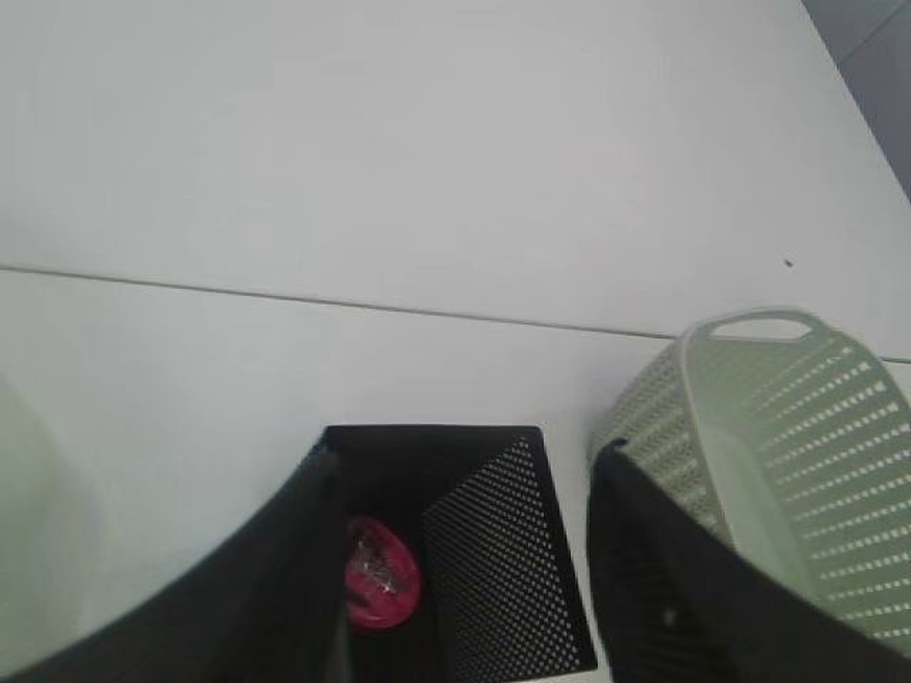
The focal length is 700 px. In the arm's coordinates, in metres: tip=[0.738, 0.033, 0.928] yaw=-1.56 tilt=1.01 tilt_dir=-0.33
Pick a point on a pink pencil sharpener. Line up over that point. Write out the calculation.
Pink pencil sharpener: pixel (382, 574)
Spot straight below the gripper: (229, 632)
Offset right in the picture ≈ 0.049 m
Offset up in the picture ≈ 0.021 m
Picture right, in the arm's axes = (cos(yaw), sin(yaw)) = (cos(-1.56), sin(-1.56)) = (0.011, -1.000)
Picture up, in the arm's axes = (-sin(yaw), cos(yaw)) = (1.000, 0.011)
Move = offset right · picture right + offset up · picture up = 0.049 · (0.011, -1.000) + 0.021 · (1.000, 0.011) = (0.022, -0.049) m
New position = tip + move = (0.738, 0.033) + (0.022, -0.049) = (0.760, -0.016) m
Length of the move = √(0.022² + (-0.049)²) = 0.054 m
Lined up already (within 0.02 m)? 0.054 ≥ 0.02, so no
